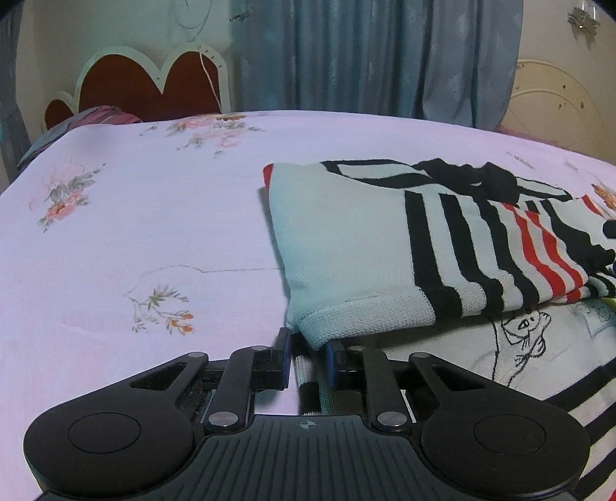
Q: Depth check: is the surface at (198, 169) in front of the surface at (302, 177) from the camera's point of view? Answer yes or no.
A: no
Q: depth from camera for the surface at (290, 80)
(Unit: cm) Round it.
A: 127
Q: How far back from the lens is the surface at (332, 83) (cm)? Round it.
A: 127
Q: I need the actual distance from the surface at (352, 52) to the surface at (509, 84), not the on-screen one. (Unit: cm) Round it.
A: 94
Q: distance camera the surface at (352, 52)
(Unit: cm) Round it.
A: 116
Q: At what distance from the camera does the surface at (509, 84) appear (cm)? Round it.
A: 109
